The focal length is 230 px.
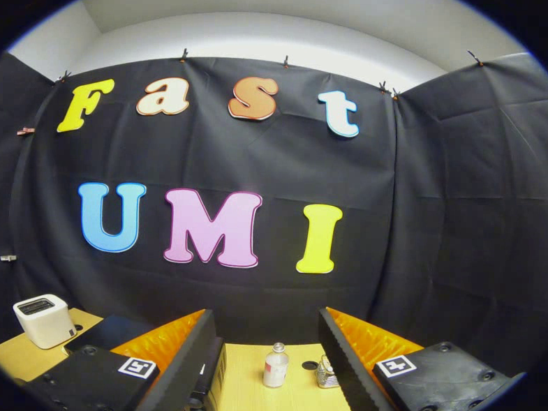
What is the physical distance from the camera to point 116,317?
45.7cm

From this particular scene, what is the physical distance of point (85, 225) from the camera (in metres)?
0.731

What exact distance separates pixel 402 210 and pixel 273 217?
582 mm

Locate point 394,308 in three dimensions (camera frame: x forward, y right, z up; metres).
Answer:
(0.851, 0.567, -0.531)

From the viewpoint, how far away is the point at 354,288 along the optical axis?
906 millimetres

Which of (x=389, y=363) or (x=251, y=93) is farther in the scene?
(x=251, y=93)

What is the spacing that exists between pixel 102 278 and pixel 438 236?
4.668ft

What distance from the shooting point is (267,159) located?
872 mm

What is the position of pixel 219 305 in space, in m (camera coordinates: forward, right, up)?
(0.807, -0.214, -0.451)

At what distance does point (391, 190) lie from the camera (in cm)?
96.0

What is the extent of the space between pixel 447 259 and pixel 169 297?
1119mm

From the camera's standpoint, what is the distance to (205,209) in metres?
0.825

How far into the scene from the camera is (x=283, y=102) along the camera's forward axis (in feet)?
2.918

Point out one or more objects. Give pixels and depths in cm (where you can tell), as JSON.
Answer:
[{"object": "white cap", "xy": [279, 347], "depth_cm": 45.4}, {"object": "white boxy appliance", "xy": [44, 319]}, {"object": "small patterned jar", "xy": [327, 372], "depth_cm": 44.0}]

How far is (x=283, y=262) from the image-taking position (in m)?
0.859

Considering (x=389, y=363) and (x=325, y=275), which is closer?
(x=389, y=363)

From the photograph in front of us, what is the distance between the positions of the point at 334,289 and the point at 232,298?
0.431 meters

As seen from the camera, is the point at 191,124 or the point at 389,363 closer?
the point at 389,363
